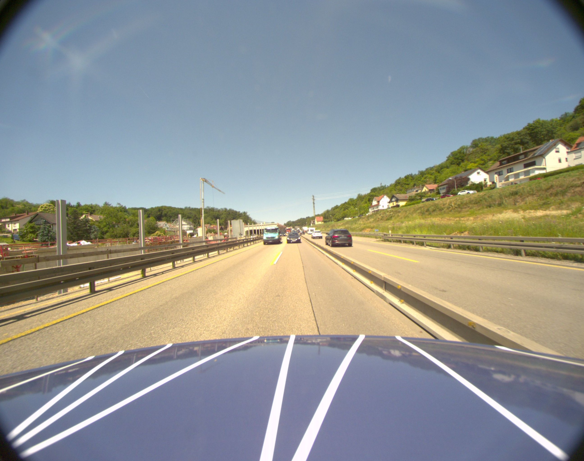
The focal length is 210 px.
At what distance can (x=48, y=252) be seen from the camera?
2657 cm

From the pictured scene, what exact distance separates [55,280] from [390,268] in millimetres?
10798

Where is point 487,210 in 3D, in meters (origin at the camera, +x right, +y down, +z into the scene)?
(34.13, -3.92, 35.99)

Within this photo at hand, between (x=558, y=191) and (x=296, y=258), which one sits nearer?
(x=296, y=258)

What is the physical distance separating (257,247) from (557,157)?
259 ft

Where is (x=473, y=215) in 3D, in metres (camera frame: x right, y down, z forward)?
(33.57, -3.24, 38.07)

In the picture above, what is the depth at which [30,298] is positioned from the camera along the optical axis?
4.33 meters

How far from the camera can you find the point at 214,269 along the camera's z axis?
32.3 feet

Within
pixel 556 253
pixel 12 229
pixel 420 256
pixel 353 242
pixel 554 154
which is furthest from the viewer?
pixel 12 229

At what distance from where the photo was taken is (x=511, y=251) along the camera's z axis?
9.24 meters

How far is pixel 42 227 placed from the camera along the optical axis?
71065 millimetres

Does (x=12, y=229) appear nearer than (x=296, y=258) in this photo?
No

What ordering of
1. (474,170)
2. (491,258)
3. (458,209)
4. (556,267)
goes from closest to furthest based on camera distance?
(556,267) → (491,258) → (458,209) → (474,170)

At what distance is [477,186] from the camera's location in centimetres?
6196

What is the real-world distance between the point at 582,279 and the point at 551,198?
39.9m

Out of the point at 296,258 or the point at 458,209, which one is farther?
the point at 458,209

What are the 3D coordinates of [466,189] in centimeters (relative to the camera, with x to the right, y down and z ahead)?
(5531, -1388, 6552)

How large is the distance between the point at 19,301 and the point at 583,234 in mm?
21598

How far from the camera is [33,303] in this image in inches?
171

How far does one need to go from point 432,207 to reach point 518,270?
185 ft

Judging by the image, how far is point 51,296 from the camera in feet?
15.4

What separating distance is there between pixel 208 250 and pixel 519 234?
1957 centimetres

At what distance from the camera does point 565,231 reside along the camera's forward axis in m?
11.7
